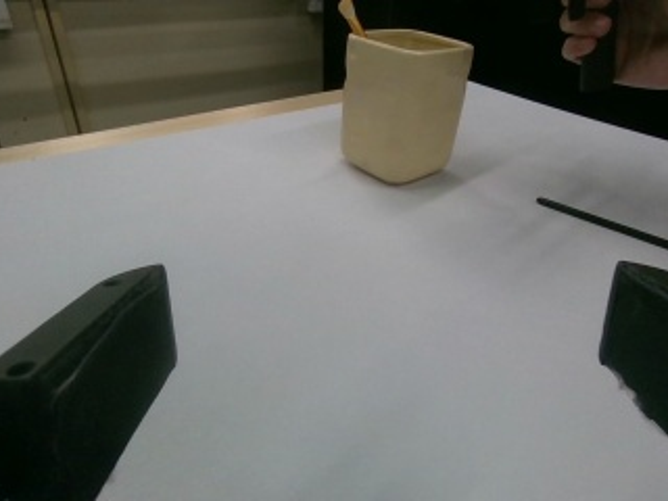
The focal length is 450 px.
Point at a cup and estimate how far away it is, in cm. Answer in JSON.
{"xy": [406, 103], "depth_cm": 34.7}
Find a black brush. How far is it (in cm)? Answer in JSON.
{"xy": [652, 243], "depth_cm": 34.4}
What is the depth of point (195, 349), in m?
0.23
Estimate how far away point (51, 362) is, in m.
0.06
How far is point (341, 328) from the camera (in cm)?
24.5
